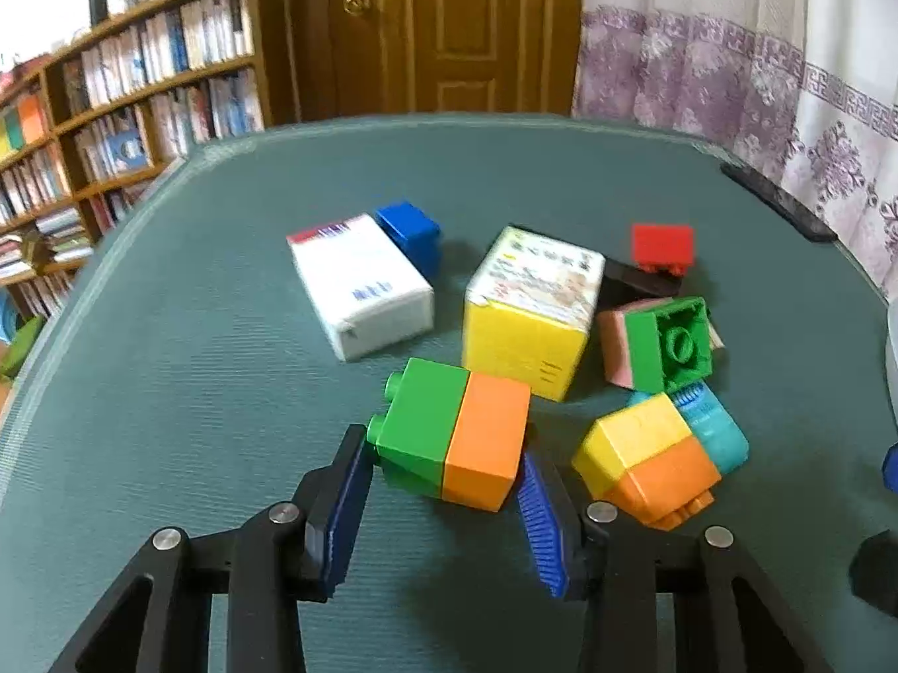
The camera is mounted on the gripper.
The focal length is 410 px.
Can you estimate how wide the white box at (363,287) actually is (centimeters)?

5.0 cm

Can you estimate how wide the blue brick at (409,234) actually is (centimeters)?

2.2 cm

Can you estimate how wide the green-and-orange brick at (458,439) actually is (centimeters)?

4.2 cm

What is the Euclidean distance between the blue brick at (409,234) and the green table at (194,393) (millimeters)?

130 mm

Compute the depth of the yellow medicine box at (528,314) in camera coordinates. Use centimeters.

14.0 cm

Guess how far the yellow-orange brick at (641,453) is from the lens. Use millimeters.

113 mm

